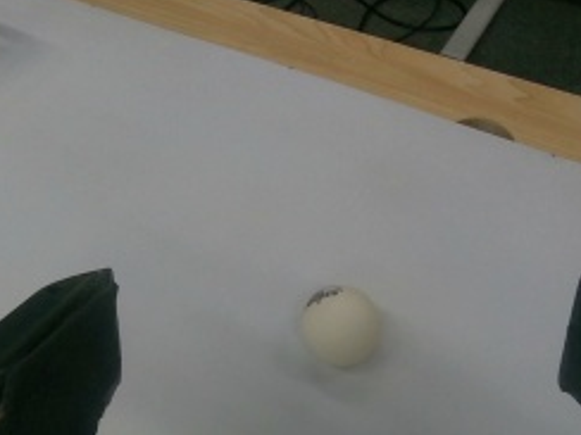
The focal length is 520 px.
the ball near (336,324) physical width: 0.040 m
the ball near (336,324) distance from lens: 0.245 m
